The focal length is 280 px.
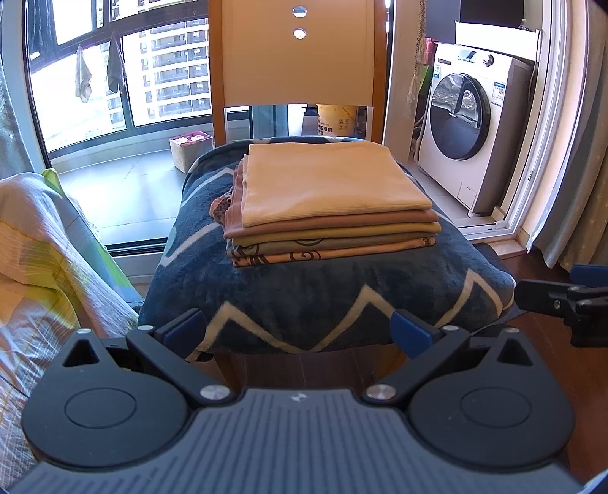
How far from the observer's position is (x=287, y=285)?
30.6cm

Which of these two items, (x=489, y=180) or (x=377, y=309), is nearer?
(x=377, y=309)

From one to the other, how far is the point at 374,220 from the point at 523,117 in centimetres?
126.9

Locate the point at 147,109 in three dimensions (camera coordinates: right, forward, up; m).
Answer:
(-1.207, 1.854, 1.067)

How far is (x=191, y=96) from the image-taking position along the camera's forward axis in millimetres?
1896

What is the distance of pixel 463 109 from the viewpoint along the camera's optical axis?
3.709ft

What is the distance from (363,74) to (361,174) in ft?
1.052

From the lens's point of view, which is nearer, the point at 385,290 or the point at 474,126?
the point at 385,290

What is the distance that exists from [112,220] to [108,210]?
14.0 centimetres

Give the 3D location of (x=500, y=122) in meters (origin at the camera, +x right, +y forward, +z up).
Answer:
(0.905, 0.948, 0.543)

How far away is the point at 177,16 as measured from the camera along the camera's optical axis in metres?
1.392

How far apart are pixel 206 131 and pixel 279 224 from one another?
203.3 cm

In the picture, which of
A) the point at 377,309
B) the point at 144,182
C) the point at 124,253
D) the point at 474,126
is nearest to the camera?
the point at 377,309

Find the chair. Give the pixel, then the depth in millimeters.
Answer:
(298, 57), 496 millimeters

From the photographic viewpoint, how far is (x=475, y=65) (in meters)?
0.966

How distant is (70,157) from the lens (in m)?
1.818

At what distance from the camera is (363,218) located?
1.042 ft

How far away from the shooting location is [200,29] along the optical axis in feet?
5.124
